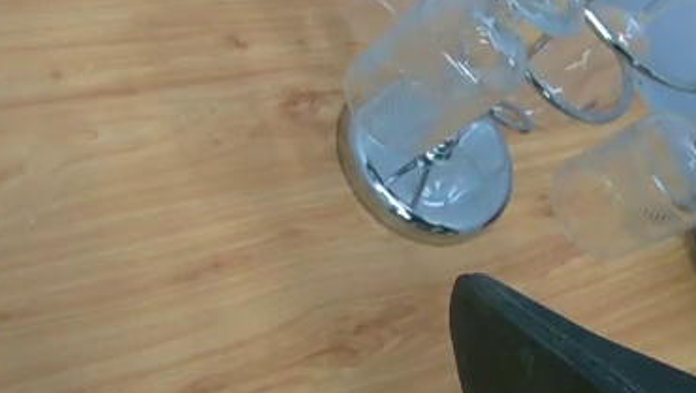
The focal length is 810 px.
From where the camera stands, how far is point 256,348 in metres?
0.533

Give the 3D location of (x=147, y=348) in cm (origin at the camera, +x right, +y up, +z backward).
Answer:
(-12.7, -9.6, -49.9)

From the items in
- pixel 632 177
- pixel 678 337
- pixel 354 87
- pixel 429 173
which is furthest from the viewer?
pixel 678 337

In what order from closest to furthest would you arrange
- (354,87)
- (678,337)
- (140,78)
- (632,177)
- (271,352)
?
1. (354,87)
2. (632,177)
3. (271,352)
4. (140,78)
5. (678,337)

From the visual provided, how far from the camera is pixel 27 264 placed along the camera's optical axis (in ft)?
1.591

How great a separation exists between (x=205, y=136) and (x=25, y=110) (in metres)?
0.130

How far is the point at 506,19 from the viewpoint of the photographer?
41.5cm

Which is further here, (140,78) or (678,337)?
(678,337)

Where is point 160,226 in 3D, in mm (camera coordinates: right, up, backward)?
(-127, -20, -538)

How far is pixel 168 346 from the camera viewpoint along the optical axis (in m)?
0.506

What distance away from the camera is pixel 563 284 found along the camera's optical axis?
0.677 metres

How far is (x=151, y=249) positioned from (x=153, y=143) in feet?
0.263

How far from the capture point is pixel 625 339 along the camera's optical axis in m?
0.682

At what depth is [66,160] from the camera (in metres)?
0.525

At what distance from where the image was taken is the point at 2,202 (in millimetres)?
493

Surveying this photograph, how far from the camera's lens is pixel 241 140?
0.597m

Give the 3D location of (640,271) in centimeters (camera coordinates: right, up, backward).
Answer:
(23.8, -6.2, -72.2)

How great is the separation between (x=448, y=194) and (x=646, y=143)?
7.01 inches

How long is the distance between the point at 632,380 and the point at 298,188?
1.669ft

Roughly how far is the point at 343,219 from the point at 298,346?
0.107 meters

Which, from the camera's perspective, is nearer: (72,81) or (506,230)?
(72,81)

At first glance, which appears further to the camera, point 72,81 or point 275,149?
point 275,149
